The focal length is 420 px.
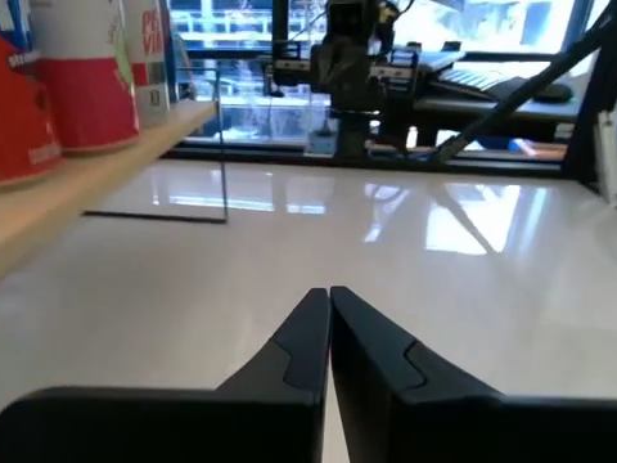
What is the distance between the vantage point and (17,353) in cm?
30.0

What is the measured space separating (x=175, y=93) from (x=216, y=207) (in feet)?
0.602

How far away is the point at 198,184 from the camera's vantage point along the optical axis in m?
0.634

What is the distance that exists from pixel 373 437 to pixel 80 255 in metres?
0.447

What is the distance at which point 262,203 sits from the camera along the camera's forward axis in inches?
22.68

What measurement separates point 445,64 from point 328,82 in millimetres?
745

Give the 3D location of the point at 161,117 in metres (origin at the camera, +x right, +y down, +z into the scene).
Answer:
(-0.121, -0.093, 0.332)

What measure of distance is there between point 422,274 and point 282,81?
304 mm

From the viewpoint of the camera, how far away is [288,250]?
463mm

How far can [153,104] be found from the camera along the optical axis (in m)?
0.323

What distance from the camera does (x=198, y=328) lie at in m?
0.338

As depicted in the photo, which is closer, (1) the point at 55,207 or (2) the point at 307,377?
(2) the point at 307,377

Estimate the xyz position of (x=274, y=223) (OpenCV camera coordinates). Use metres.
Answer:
(-0.044, -0.010, 0.522)

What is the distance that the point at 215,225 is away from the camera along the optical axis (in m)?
0.509

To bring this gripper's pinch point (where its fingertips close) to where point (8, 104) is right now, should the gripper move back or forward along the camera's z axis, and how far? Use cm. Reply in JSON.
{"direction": "forward", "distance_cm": 6.9}

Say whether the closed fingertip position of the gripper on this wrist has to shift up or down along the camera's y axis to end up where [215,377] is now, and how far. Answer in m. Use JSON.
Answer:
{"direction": "down", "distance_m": 0.085}

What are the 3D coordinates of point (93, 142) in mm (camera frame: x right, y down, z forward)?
(-133, -55, 245)

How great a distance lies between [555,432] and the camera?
35 mm

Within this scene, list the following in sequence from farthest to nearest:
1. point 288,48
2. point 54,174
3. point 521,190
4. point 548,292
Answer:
point 521,190, point 288,48, point 548,292, point 54,174

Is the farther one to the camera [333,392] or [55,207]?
[333,392]

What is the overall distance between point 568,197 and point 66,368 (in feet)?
2.217

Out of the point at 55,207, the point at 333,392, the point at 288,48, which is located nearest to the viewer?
the point at 55,207

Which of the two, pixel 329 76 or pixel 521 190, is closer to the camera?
pixel 329 76

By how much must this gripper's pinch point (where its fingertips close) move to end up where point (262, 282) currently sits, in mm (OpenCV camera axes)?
(-47, 29, 293)

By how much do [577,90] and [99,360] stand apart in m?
1.059

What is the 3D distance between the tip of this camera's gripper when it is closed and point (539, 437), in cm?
7.7

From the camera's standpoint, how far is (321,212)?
1.826ft
